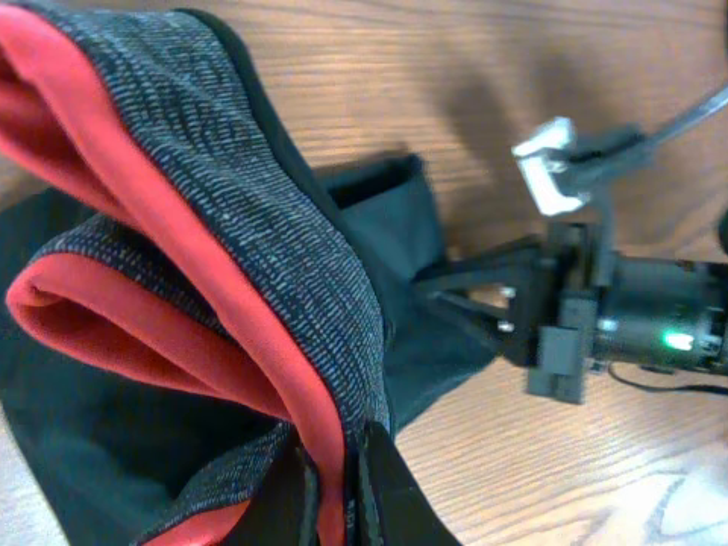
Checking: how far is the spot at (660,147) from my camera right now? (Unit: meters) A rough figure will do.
0.43 m
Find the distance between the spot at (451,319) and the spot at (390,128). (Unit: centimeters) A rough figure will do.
13 cm
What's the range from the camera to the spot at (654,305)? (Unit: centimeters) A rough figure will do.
24 cm
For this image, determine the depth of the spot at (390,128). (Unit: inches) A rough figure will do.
13 in
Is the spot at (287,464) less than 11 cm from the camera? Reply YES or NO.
YES
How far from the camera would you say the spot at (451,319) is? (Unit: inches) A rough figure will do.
12 in
